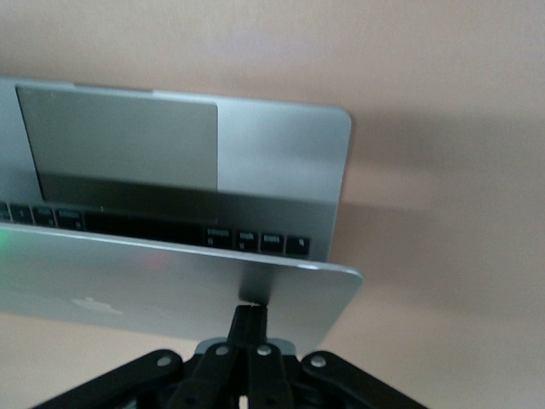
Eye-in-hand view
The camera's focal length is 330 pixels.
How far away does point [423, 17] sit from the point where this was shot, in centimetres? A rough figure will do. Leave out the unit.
18

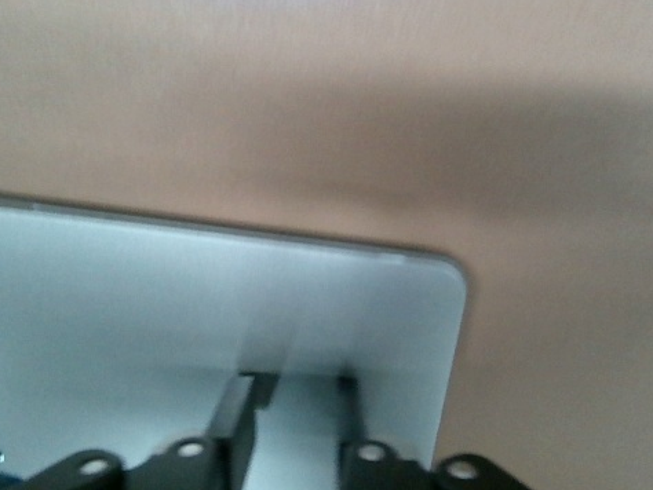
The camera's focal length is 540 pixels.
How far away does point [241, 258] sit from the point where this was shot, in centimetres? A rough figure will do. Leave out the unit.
15

